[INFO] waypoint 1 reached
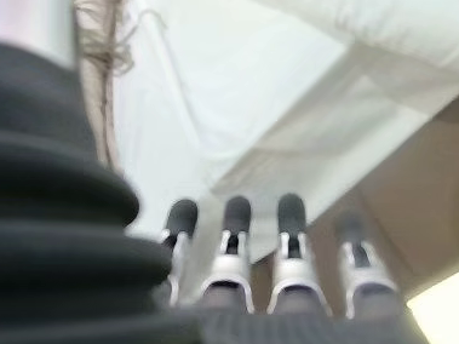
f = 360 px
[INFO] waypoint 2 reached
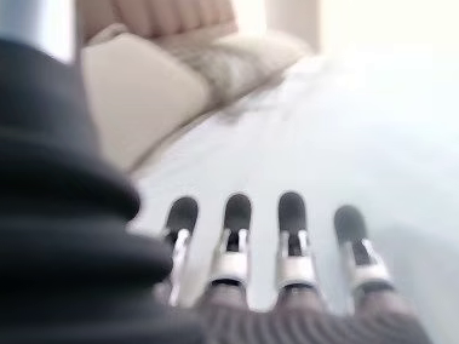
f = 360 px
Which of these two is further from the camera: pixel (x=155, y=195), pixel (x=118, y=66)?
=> My answer is pixel (x=118, y=66).
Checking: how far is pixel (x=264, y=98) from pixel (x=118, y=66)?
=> 422 millimetres or so.
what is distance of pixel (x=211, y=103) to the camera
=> It's about 1028 millimetres away.
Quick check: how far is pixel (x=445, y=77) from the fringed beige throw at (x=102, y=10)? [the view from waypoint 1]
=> Straight line: 991 millimetres.
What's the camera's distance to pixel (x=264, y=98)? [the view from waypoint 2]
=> It's roughly 1090 millimetres from the lens.
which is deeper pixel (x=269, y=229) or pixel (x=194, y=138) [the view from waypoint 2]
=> Pixel (x=194, y=138) is further.
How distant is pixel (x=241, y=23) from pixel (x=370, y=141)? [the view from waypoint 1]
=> 273 millimetres or so.
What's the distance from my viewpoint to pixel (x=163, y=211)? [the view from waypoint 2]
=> I'd say 546 millimetres.
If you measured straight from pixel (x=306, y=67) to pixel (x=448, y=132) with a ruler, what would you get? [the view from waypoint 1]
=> About 209 millimetres, straight-line.
